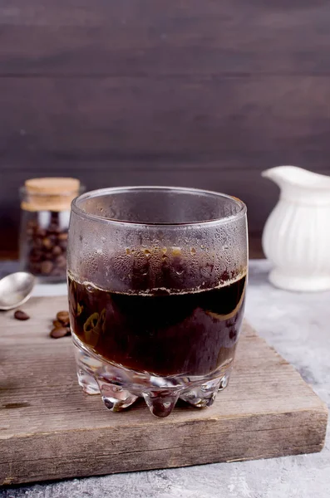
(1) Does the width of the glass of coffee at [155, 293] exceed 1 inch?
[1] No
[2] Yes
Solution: [2] Yes
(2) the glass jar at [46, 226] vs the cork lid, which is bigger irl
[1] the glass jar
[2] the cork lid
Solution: [1] the glass jar
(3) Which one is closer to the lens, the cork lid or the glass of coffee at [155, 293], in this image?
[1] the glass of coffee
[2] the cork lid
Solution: [1] the glass of coffee
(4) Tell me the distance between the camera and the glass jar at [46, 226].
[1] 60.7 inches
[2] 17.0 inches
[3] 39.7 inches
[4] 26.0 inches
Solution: [4] 26.0 inches
